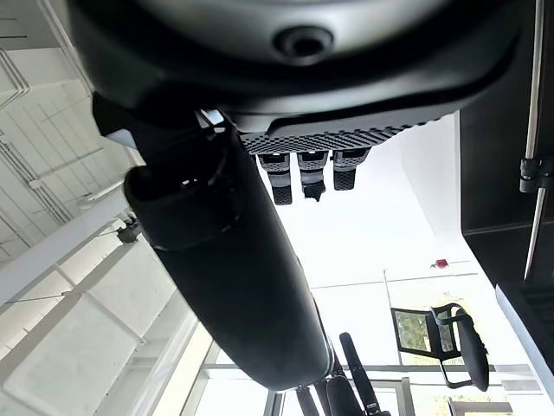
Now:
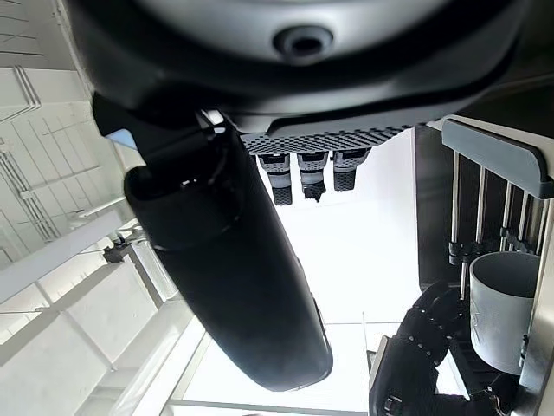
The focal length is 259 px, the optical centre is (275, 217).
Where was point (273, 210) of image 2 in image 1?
on the gripper
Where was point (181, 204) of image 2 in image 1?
on the gripper
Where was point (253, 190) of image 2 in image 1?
on the gripper
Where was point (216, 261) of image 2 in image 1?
on the gripper
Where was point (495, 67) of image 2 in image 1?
on the gripper
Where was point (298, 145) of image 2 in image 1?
on the gripper
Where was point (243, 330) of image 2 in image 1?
on the gripper
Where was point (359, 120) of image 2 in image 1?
on the gripper
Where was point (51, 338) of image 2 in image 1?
[77, 319]
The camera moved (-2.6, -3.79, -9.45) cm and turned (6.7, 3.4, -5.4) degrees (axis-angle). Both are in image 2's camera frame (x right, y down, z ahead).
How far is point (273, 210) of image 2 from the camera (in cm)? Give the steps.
Same point in image 1: it moves with the camera, so can't triangulate
Depth by eye ≈ 7.3 cm
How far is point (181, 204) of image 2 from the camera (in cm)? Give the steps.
Same point in image 1: it moves with the camera, so can't triangulate
Depth by eye ≈ 5.9 cm
